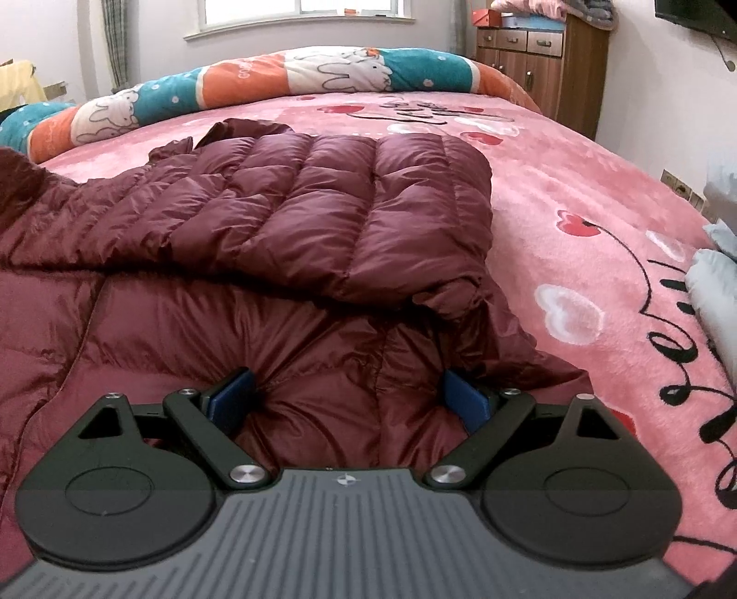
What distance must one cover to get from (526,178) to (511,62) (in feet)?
5.050

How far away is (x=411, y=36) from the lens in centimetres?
155.5

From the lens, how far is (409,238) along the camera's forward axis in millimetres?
164

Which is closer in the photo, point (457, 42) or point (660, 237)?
point (660, 237)

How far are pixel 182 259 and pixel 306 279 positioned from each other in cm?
6.7

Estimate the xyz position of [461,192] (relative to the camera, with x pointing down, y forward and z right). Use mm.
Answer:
(-72, 202, 59)

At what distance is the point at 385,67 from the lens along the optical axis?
702 millimetres

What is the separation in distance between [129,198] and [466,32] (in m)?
2.158

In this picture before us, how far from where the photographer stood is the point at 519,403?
0.276 feet

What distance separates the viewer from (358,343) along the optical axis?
0.156 meters

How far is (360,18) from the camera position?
1475 millimetres

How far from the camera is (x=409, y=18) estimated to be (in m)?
1.453

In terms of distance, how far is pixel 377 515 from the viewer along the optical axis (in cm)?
5.2

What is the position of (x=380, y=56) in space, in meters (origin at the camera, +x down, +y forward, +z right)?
(-0.628, 0.701, 0.034)

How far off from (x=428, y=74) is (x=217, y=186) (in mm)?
762

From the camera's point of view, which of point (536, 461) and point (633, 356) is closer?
point (536, 461)

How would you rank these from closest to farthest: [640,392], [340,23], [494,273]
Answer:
[640,392]
[494,273]
[340,23]

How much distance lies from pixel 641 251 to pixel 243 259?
0.328m

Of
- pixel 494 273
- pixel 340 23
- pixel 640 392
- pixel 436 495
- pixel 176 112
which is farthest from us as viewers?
pixel 340 23

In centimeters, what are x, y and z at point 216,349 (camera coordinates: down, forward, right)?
(1.9, 15.3, -7.1)

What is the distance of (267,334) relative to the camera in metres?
0.155

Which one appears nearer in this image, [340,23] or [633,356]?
[633,356]

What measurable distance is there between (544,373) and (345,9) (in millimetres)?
2175
